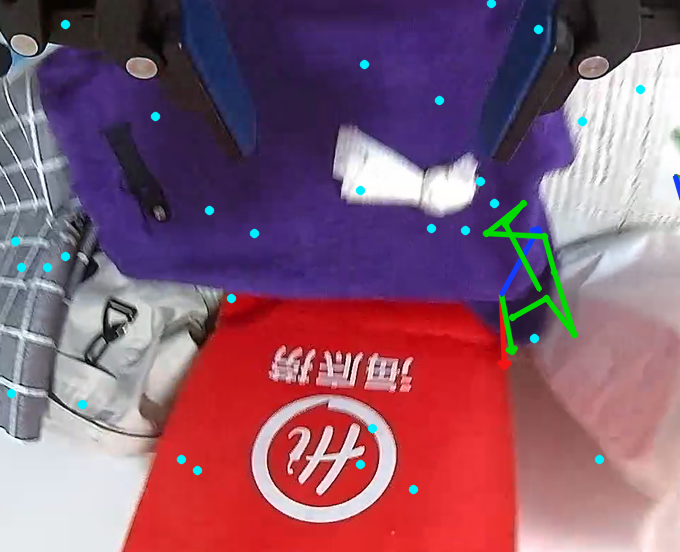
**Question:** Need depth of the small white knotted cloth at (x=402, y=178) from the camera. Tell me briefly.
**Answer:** Looks like 0.268 m.

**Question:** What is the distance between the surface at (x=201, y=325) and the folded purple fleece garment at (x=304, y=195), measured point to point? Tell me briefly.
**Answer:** Best guess: 0.179 m.

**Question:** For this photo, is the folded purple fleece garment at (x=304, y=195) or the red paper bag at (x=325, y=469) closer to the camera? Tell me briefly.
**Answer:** the red paper bag

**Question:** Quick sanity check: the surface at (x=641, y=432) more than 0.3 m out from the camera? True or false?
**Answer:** false

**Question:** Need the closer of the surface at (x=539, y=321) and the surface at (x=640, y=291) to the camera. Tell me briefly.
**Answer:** The surface at (x=640, y=291) is closest.

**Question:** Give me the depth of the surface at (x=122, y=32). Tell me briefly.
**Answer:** Approximately 0.063 m.

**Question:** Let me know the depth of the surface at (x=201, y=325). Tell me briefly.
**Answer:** Somewhere near 0.400 m.

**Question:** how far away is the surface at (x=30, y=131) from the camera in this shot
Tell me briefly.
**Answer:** About 0.272 m.

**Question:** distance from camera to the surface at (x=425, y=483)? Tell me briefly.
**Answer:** Looks like 0.219 m.

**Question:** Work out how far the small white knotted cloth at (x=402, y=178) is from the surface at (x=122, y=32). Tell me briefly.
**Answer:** My estimate is 0.221 m.

